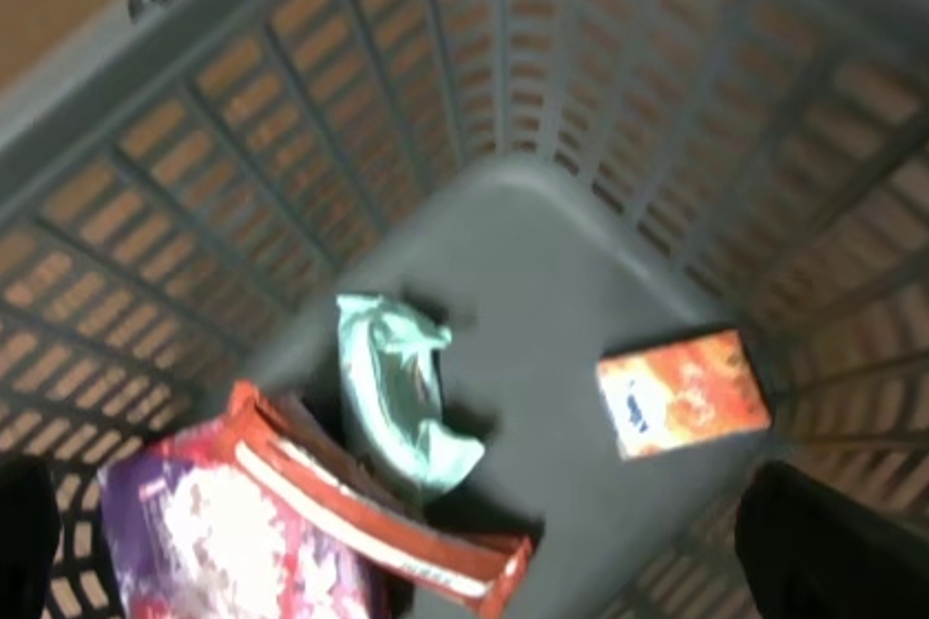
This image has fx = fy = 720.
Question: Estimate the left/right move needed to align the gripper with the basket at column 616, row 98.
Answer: right 10.5 cm

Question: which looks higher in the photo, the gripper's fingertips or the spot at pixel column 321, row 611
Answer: the gripper's fingertips

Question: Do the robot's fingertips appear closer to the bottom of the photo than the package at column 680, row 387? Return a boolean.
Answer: true

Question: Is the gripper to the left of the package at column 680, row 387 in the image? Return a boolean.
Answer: true

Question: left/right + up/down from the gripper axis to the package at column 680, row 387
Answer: right 15.0 cm; down 15.9 cm

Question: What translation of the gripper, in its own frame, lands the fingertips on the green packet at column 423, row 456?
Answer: right 1.6 cm; down 20.0 cm; forward 22.8 cm

